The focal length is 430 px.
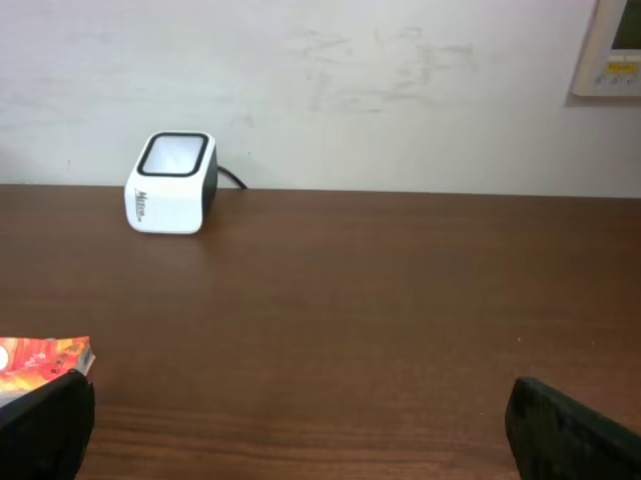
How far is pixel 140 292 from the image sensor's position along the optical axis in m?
0.40

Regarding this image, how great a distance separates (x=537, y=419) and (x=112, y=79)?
0.62m

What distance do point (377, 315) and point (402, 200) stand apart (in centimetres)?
26.1

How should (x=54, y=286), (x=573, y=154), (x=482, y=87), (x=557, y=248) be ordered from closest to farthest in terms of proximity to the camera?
(x=54, y=286)
(x=557, y=248)
(x=482, y=87)
(x=573, y=154)

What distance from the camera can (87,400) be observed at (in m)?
0.09

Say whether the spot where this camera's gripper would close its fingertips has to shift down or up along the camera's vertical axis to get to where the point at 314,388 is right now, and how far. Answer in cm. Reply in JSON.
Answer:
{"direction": "down", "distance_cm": 7.2}

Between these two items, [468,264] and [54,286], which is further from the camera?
[468,264]

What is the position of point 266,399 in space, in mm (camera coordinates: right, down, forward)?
(-38, 111, 299)

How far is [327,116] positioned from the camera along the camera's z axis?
0.58 m

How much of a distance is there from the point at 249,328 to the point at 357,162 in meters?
0.33

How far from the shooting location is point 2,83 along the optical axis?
55.3cm

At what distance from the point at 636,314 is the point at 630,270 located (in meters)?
0.09

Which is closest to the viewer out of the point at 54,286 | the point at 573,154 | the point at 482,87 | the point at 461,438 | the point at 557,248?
the point at 461,438

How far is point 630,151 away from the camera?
613 mm

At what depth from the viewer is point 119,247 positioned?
0.47 meters

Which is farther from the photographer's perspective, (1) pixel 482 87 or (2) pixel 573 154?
(2) pixel 573 154

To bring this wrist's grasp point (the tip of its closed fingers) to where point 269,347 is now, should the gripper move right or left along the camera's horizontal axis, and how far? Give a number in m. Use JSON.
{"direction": "left", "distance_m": 0.036}

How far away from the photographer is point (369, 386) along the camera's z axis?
31.4cm

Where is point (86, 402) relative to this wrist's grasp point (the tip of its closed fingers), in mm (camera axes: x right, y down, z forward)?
(-45, 1, -4)

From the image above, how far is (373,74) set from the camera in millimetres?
556

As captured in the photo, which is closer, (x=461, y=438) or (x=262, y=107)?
(x=461, y=438)

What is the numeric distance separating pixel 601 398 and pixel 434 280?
0.543ft

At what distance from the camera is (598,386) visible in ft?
1.06

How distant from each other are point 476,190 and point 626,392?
36.7 centimetres

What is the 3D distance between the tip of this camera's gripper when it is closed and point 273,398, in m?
0.22

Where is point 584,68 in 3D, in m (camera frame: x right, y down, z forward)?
(0.327, -0.213, 0.551)

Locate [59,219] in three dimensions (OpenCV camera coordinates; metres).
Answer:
(-0.328, -0.026, 0.525)
